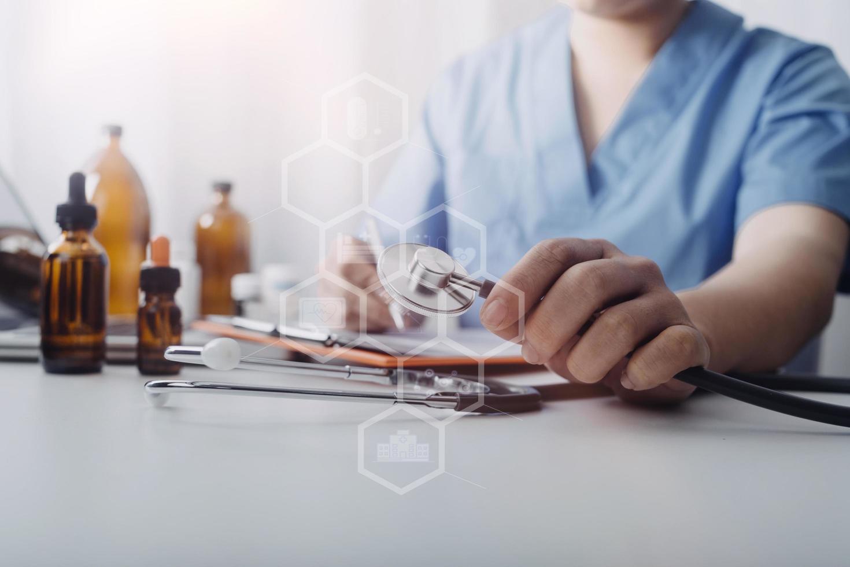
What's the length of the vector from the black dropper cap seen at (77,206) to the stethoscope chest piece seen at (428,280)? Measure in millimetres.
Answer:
230
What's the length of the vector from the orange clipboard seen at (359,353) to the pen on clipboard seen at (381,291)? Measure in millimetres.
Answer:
105
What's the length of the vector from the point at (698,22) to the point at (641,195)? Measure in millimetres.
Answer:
156
